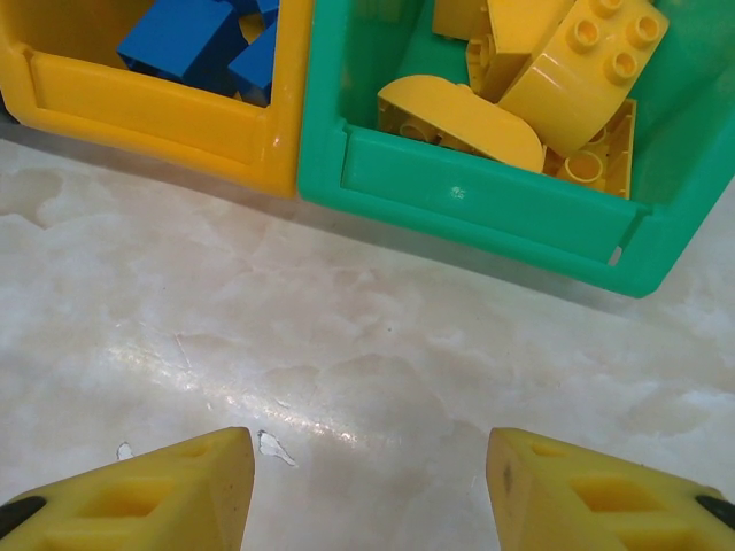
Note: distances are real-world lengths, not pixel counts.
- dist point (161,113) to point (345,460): 138 mm.
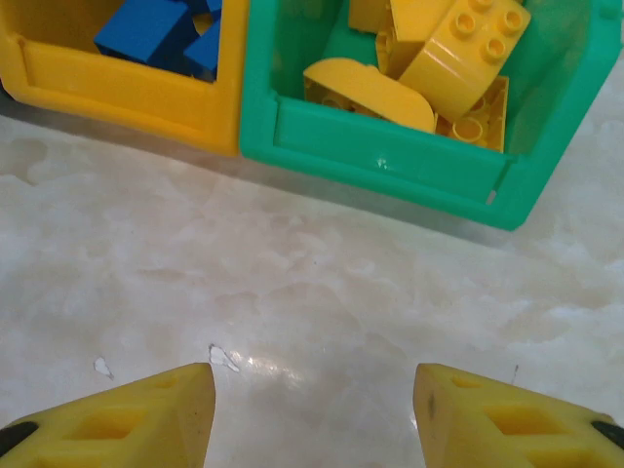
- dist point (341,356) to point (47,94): 180 mm.
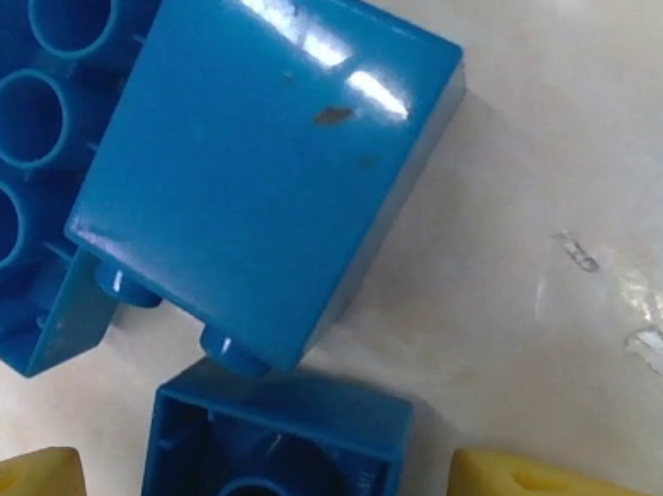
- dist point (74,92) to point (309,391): 53 mm.
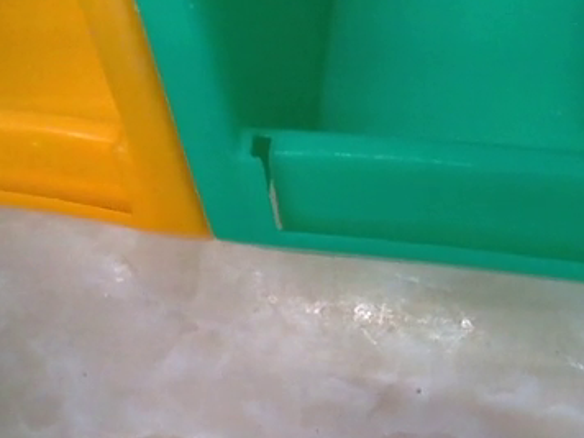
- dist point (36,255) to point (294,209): 99 mm.
